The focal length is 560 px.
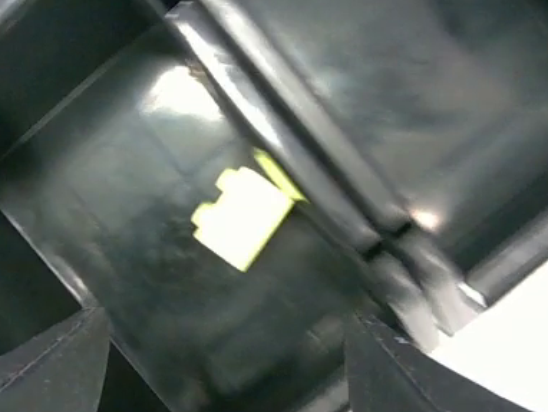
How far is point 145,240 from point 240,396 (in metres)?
0.077

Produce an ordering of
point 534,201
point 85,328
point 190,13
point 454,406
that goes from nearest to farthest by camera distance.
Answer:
point 454,406
point 85,328
point 190,13
point 534,201

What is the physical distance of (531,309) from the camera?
235mm

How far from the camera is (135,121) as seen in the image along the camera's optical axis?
0.230 m

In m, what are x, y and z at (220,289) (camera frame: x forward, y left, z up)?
(0.232, 0.023, -0.035)

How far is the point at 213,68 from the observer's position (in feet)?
0.506

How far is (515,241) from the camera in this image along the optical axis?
19.2 cm

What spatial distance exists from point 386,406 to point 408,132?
0.478 feet

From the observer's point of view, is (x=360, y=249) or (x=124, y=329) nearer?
(x=360, y=249)

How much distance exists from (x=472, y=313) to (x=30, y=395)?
5.37 inches

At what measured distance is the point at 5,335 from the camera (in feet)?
0.559

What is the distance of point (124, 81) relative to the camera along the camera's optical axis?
229mm

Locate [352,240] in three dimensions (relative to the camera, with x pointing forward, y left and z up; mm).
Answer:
(155, -21, -10)

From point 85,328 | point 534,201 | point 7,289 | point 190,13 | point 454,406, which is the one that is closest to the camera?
point 454,406

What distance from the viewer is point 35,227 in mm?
230

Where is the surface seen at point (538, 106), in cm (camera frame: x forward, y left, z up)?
(22.9, -10.4, 3.8)

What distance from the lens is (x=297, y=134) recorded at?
155 mm

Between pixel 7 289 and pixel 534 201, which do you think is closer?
pixel 7 289

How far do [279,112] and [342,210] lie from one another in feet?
0.103

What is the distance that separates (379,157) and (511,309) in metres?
0.084

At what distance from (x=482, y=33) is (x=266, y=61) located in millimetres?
116

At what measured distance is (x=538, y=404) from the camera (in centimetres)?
23.6

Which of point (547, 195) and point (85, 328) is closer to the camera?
point (85, 328)
